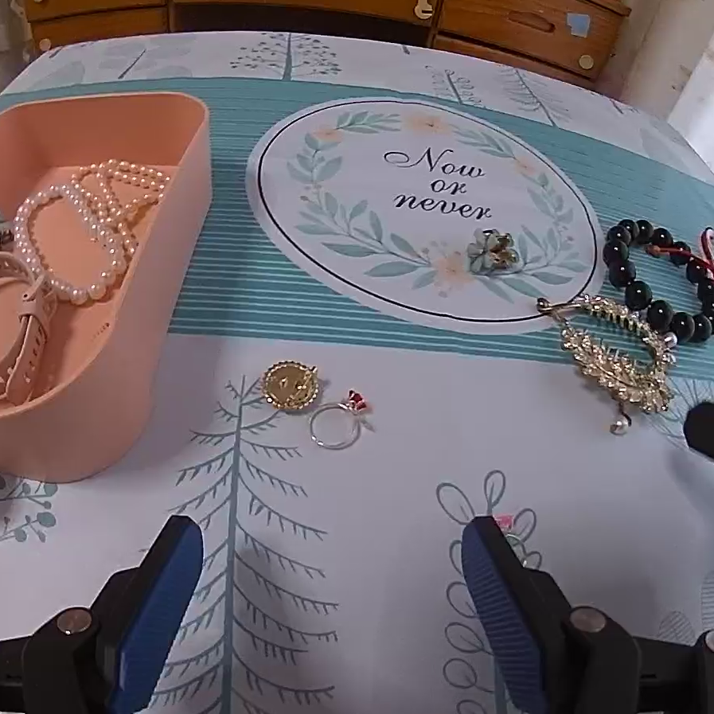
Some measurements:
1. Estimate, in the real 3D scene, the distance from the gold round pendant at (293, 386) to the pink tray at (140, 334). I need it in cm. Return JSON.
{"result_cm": 5.6}
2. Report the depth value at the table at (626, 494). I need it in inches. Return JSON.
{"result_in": 6.7}
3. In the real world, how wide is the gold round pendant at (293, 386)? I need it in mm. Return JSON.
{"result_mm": 21}
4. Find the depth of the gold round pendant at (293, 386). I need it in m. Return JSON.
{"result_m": 0.173}
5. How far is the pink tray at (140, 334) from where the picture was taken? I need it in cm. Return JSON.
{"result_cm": 15.1}
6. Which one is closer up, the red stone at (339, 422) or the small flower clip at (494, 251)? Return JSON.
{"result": "red stone"}
